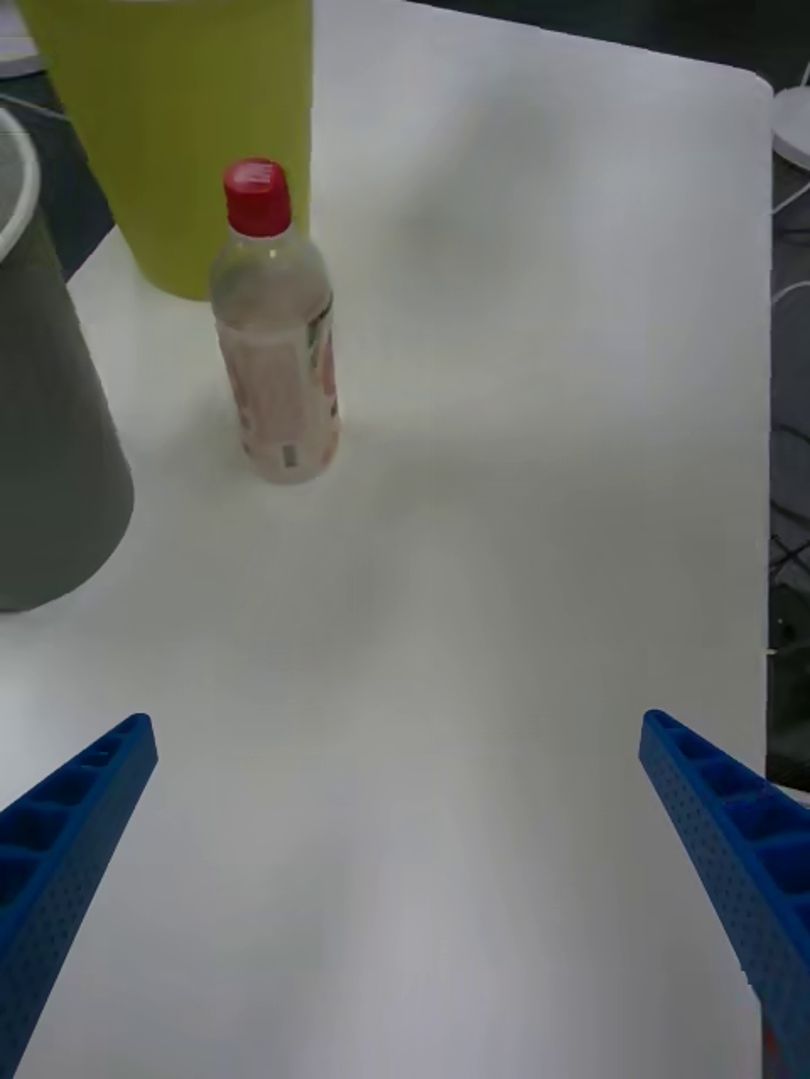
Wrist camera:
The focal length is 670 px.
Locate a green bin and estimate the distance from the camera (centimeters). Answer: (184, 134), 43.2 cm
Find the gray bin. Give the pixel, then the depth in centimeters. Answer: (43, 454), 33.7 cm
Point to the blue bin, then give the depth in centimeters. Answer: I can't spot any blue bin.
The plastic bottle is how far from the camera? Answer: about 35.5 cm
